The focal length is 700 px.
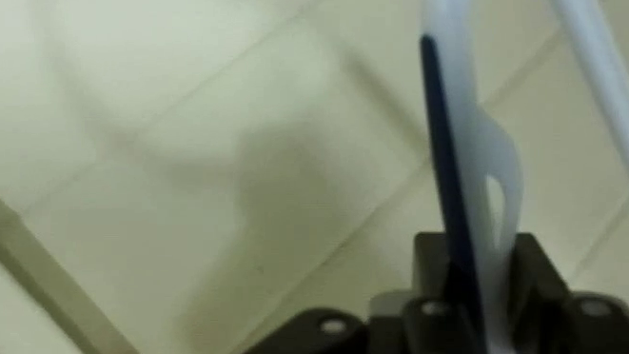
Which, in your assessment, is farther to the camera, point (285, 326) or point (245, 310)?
point (245, 310)

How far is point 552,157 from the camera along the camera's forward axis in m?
0.333

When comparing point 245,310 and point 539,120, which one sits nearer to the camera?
point 245,310

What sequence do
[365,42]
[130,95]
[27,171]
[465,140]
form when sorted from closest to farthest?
[465,140] → [27,171] → [130,95] → [365,42]

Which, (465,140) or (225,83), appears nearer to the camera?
(465,140)

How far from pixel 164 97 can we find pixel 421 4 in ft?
0.429

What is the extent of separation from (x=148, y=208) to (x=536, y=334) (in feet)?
0.505

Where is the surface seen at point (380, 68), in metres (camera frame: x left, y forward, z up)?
(-0.029, 0.307, 0.048)

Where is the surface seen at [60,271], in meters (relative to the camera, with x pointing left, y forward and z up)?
(0.084, 0.234, -0.032)

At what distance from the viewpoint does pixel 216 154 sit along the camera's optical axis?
26.7 centimetres

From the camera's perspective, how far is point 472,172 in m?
0.151

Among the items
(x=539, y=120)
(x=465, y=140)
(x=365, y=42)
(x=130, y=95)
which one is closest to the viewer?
(x=465, y=140)

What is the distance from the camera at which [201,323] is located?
0.247 m

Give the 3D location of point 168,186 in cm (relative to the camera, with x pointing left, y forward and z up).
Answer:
(5.3, 25.7, -0.3)

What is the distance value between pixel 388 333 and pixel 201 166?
0.152m

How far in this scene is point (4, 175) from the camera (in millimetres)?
237

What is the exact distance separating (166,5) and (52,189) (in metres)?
0.085

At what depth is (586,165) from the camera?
1.118 ft

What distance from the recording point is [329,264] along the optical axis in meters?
0.273

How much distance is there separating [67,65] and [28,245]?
6.7 cm

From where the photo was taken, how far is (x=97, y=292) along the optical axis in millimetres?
237

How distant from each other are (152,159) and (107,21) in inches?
2.17

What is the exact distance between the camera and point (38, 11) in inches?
10.09
